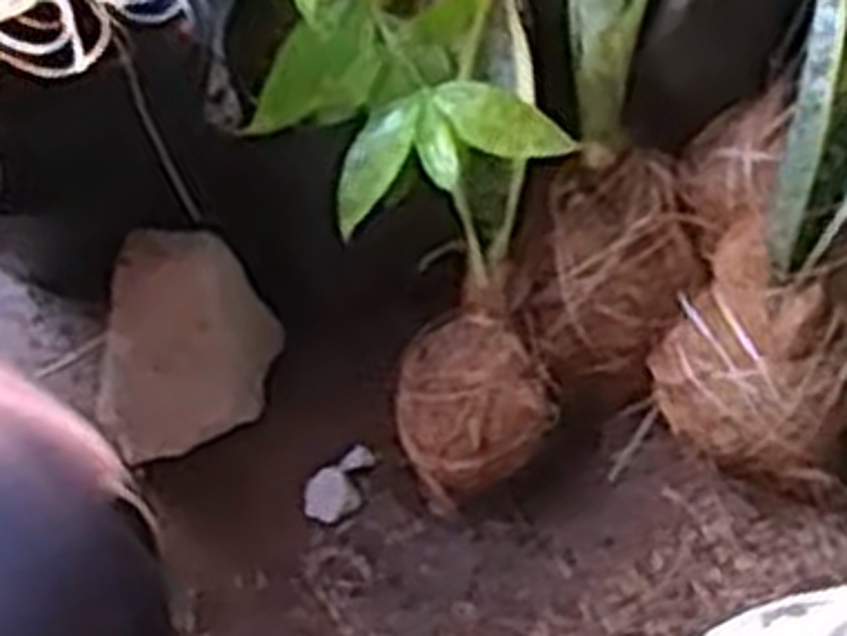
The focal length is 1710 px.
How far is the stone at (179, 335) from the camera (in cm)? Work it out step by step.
Opposite edges: (177, 232), (177, 457)
Real size ≈ 11.6 cm
Size in the image = 457 - 232 = 225 px
Distance = focal length * real size / size in the image = 1710 * 11.6 / 225 = 88.2 cm
